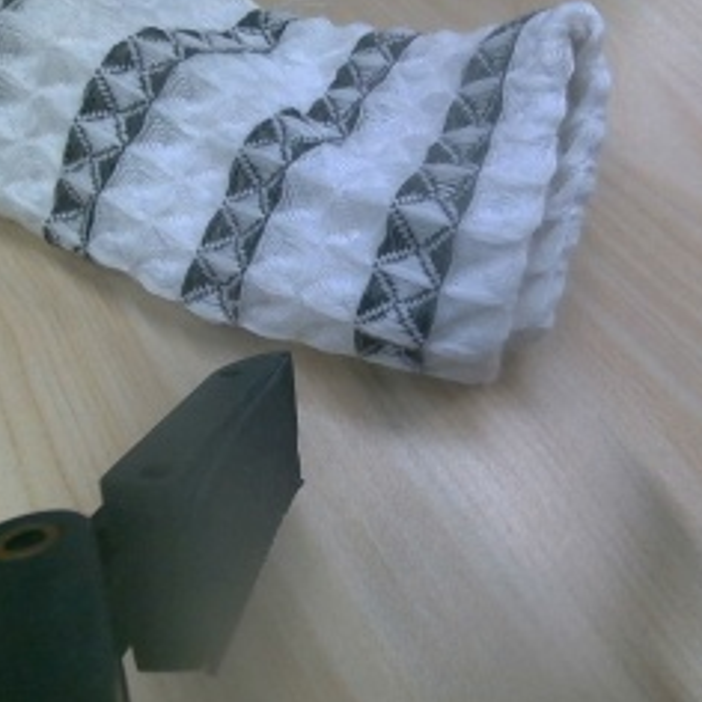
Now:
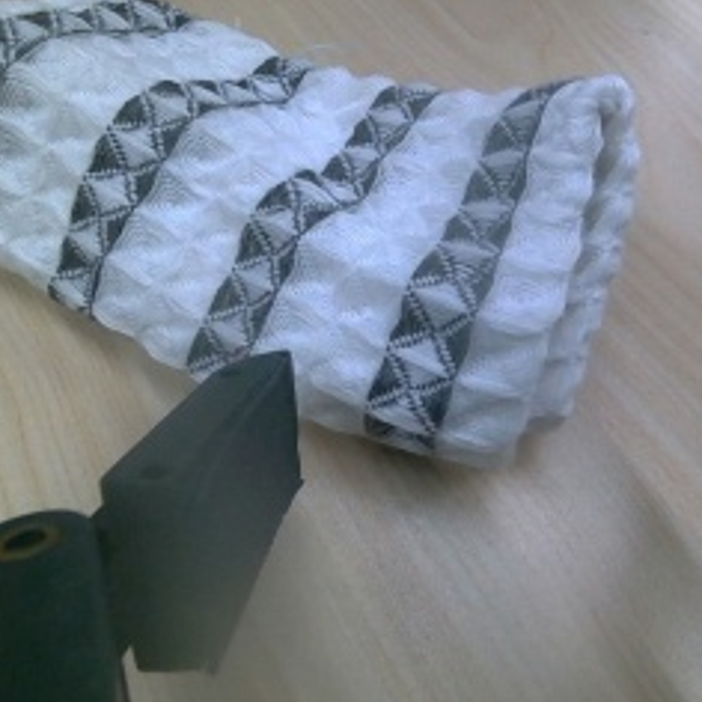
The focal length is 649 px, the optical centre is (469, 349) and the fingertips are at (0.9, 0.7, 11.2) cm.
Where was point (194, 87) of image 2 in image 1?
[179, 34]
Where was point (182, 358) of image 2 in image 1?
[177, 289]
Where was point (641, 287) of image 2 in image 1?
[618, 221]
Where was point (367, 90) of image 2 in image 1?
[347, 37]
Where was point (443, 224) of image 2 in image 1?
[425, 151]
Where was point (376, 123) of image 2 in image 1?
[357, 67]
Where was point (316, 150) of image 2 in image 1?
[301, 94]
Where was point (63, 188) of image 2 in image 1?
[55, 132]
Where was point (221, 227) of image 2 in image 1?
[210, 164]
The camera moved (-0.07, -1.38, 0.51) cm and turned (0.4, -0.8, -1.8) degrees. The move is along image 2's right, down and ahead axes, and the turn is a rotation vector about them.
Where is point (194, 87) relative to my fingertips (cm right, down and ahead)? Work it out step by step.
Match in image 1: (179, 34)
Lens distortion: small
Corrected for the turn = (179, 34) rotated by (-0.4, 0.8, 1.8) degrees = (201, 33)
Parallax in y = 33 - 87 = -54 px
Pixels from centre = 33 - 349 = -316 px
Depth = (focal length * move down - pixels from centre * move ahead) / parallax = (649 * (-1.38) - (-316) * 0.51) / (-54) = (-895.62 - (-161.16)) / (-54) = -734.46 / (-54) = 13.6 cm
Right of the camera = (x - centre x) * depth / focal length = (194 - 469) * 13.6 / 649 = -5.8 cm
Down from the camera = (y - centre y) * depth / focal length = (87 - 349) * 13.6 / 649 = -5.5 cm
From the fingertips = (right, down, depth) - fingertips = (-5.8, -5.5, 13.6) - (0.9, 0.7, 11.2) = (-6.7, -6.2, 2.4) cm
Would the fingertips close on that exact spot? no
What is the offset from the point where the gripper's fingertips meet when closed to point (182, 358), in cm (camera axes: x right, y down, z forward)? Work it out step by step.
Match in image 1: (177, 289)
Lens distortion: small
Corrected for the turn = (177, 289) rotated by (-0.4, 0.8, 1.8) degrees = (190, 285)
Parallax in y = 285 - 358 = -73 px
Pixels from centre = 285 - 349 = -64 px
Depth = (focal length * move down - pixels from centre * move ahead) / parallax = (649 * (-1.38) - (-64) * 0.51) / (-73) = (-895.62 - (-32.64)) / (-73) = -862.98 / (-73) = 11.8 cm
Right of the camera = (x - centre x) * depth / focal length = (182 - 469) * 11.8 / 649 = -5.2 cm
Down from the camera = (y - centre y) * depth / focal length = (358 - 349) * 11.8 / 649 = 0.2 cm
From the fingertips = (right, down, depth) - fingertips = (-5.2, 0.2, 11.8) - (0.9, 0.7, 11.2) = (-6.1, -0.5, 0.6) cm
Would the fingertips close on that exact spot? no
